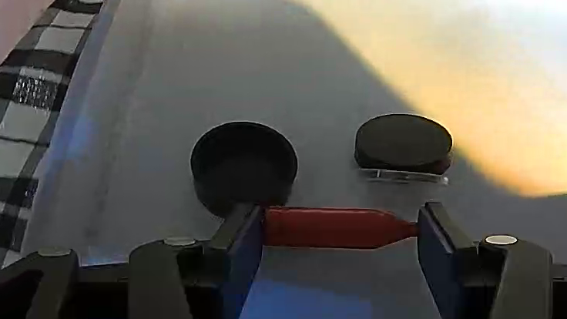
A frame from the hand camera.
Q1. If motion from the black round lid's position to the open black round cup's position continued one more equal step, would it end up to the left or right of the open black round cup? Return JSON.
A1. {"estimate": "left"}

Q2. Suppose the black round lid is dragged straight away from the open black round cup. Which way does it move in the camera's view, left or right? Return JSON.
A2. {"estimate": "right"}

Q3. If a spotlight crossed the photo starting at the right edge, would it light the white tray seen at column 424, row 22 after or before lighting the centre? Return JSON.
A3. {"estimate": "before"}

